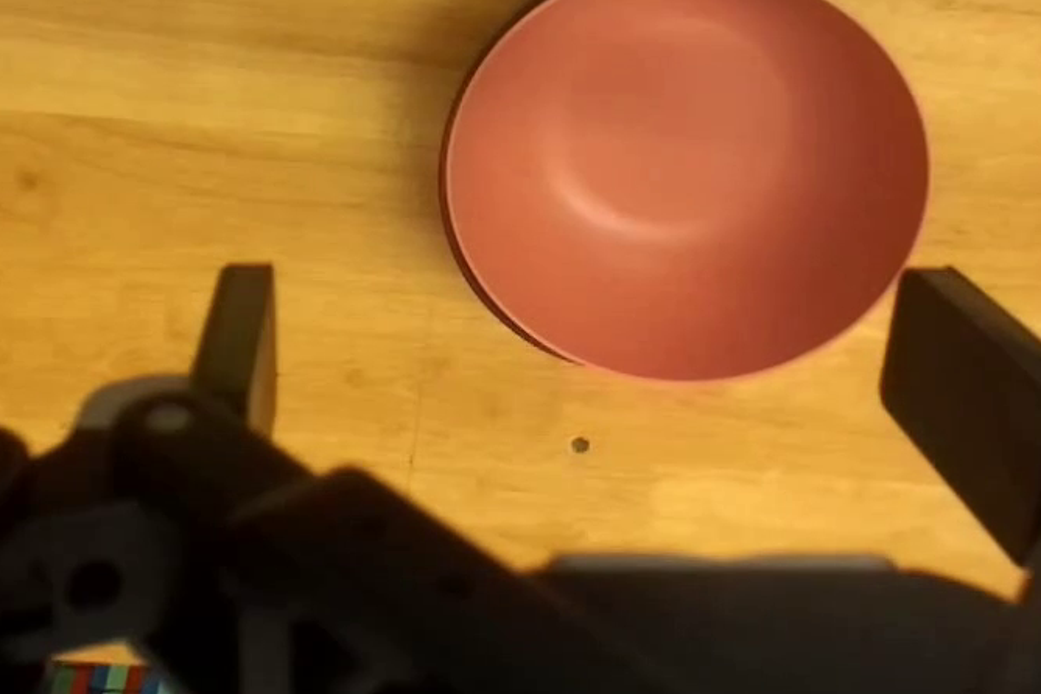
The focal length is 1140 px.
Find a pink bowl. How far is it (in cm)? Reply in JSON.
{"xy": [688, 167], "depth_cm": 50.5}
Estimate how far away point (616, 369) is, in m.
0.479
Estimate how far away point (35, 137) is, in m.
0.499
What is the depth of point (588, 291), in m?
0.499
